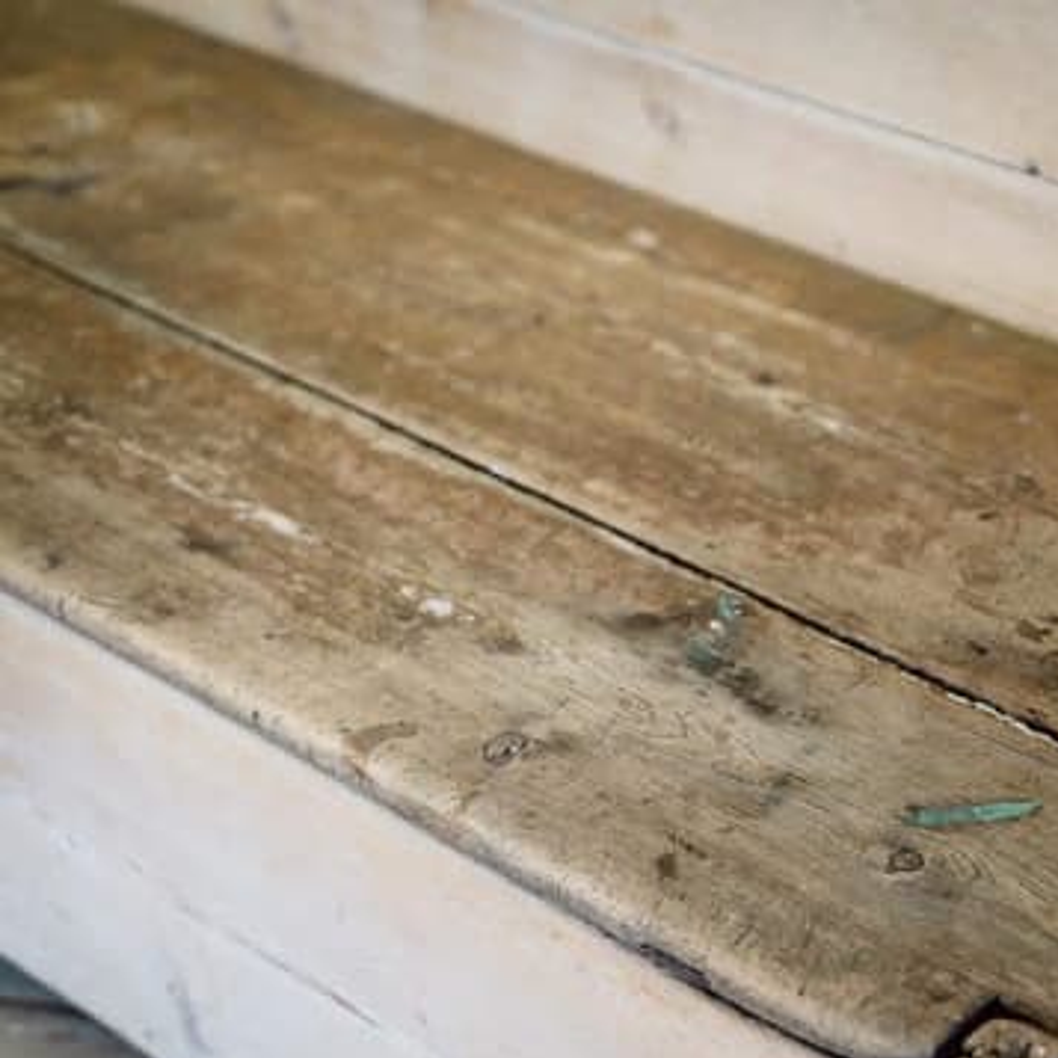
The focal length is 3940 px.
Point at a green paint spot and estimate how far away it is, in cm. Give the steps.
Location: (967, 813)
Edge pixels: (902, 819), (1038, 807)
Apparent span = √((1038 - 902)² + (819 - 807)²) = 137 px
Real span ≈ 5.5 cm
Depth = focal length × real span / apparent span = 3940 × 5.5 / 137 = 158.2 cm
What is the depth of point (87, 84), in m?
2.18
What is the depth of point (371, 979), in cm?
170.4
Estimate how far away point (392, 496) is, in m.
1.79
